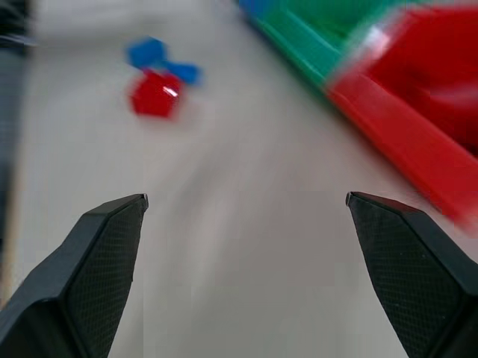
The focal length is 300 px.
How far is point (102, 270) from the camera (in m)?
0.07
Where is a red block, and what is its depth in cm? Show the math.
Pixel: (157, 93)
Opposite edges: (145, 114), (167, 73)
Span in pixels = √((167 - 145)² + (114 - 73)²) = 47 px
Real span ≈ 3.6 cm
Distance = focal length · real span / span in pixels = 300 · 3.6 / 47 = 23.0 cm
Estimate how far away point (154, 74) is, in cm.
22.1
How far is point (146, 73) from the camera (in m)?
0.22
